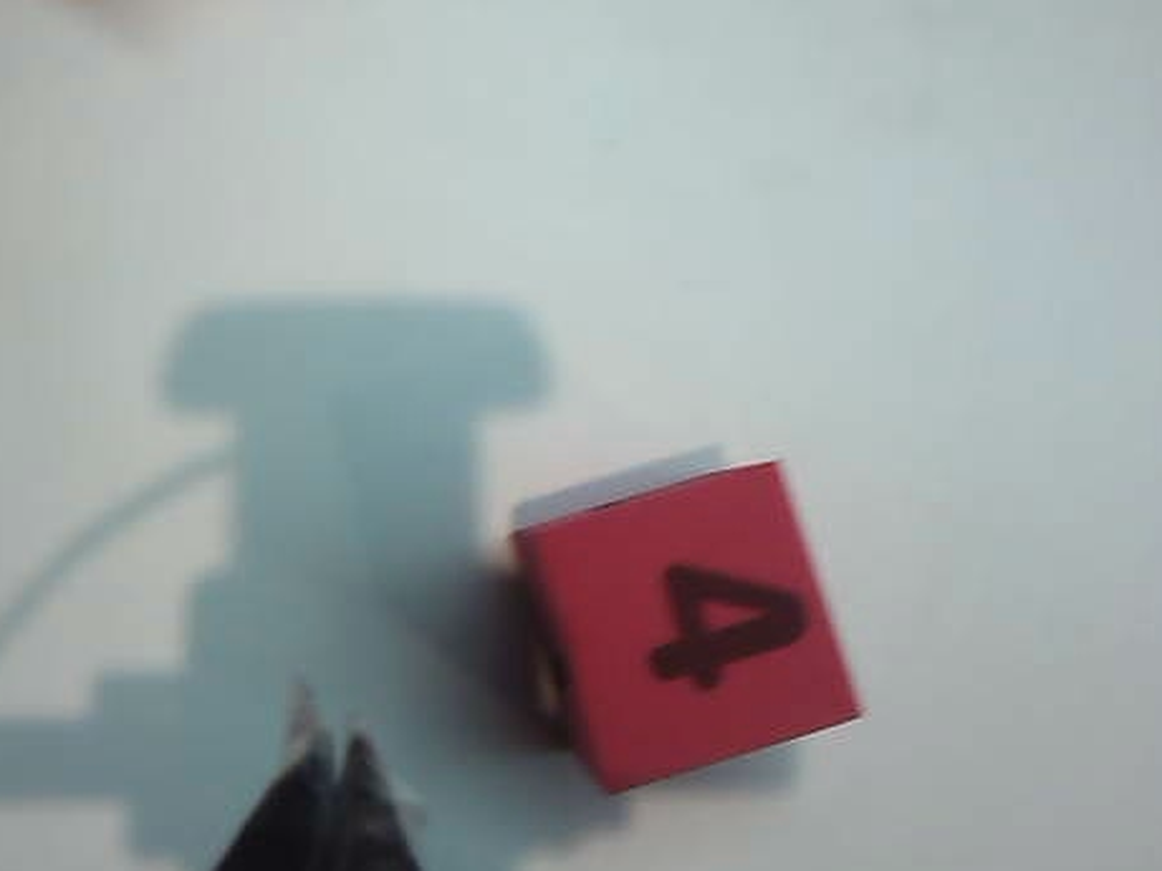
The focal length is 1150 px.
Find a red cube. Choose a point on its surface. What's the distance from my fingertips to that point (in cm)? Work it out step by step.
Where the fingertips would meet: at (334, 763), depth ≈ 9.6 cm
Red cube: at (683, 609), depth ≈ 22.0 cm
Forward = object depth - fingertip depth = 22.0 - 9.6 = 12.4 cm
Right of the fingertips ≈ 5.5 cm
Down from the fingertips ≈ 1.9 cm
Straight-line distance = sqrt(forward^2 + right^2 + down^2) = sqrt(12.4^2 + 5.5^2 + 1.9^2) = 13.7 cm
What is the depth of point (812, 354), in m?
0.282
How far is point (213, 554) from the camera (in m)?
0.266
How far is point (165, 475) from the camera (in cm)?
26.9
